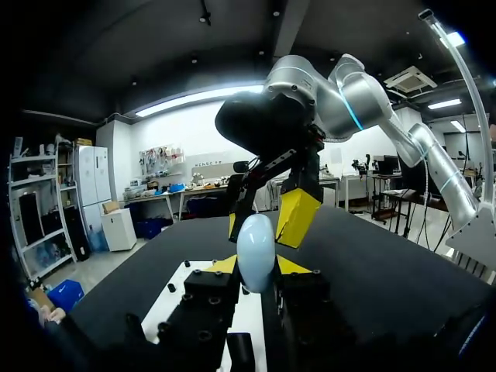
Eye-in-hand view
Guess how far the earbud case at <256, 248> is from the lens. Use m. Roughly is fine. Digits only. -> 0.1
How far back from the lens is the spot at pixel <359, 117> in m? Roughly is fine. Digits only. -> 0.2
What's the distance from my viewpoint to the spot at pixel <312, 105> in m? Roughly is fine. Digits only. -> 0.2
nearer the camera? the spot at pixel <150, 215> or the spot at pixel <212, 247> -> spot at pixel <212, 247>
How much is the distance from the earbud case at <256, 248> to the spot at pixel <212, 247> in m? Roughly is fine. Digits only. -> 0.3
the camera and the spot at pixel <346, 148> less than 2m apart? -> no
In this picture, how far from the camera is the spot at pixel <221, 59> in m? Roughly is fine. Digits only. -> 2.2
What's the distance to the spot at pixel <349, 168> from the camera position in m? Roughly is fine. Digits only. -> 3.0
